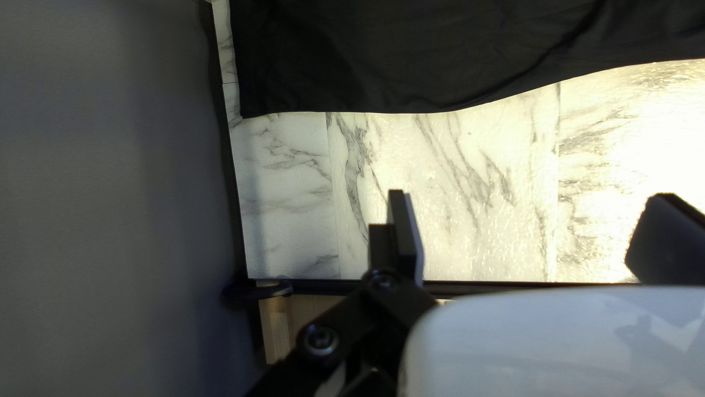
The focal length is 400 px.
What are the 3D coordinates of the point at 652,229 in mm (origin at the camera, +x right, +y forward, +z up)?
(102, 136, -8)

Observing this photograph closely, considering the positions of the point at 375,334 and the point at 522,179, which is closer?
the point at 375,334

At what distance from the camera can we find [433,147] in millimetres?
543

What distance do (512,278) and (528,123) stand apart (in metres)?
0.212

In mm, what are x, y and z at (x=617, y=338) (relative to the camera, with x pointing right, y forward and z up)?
(45, 68, -22)

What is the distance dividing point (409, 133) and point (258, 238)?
11.35 inches

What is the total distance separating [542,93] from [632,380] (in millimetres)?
507

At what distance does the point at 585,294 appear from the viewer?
0.077 metres

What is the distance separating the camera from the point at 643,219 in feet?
0.460

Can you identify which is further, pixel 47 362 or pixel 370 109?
pixel 370 109

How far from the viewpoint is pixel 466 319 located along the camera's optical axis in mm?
73

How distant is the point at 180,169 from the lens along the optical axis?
0.541 metres

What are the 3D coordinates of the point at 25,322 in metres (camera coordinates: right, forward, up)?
(-0.292, 0.352, -0.101)

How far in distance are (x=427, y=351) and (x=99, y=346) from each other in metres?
0.471

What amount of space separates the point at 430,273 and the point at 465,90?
259mm

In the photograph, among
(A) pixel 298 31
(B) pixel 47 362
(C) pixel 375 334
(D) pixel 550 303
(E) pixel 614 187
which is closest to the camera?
(D) pixel 550 303

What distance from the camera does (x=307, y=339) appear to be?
91 mm

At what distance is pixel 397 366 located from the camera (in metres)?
0.104

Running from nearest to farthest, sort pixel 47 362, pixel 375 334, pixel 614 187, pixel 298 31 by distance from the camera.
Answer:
1. pixel 375 334
2. pixel 47 362
3. pixel 614 187
4. pixel 298 31

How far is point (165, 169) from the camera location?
0.514m

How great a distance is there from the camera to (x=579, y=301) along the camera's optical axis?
0.075 metres

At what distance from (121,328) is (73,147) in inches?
8.09

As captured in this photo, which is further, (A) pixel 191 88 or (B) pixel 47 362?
(A) pixel 191 88
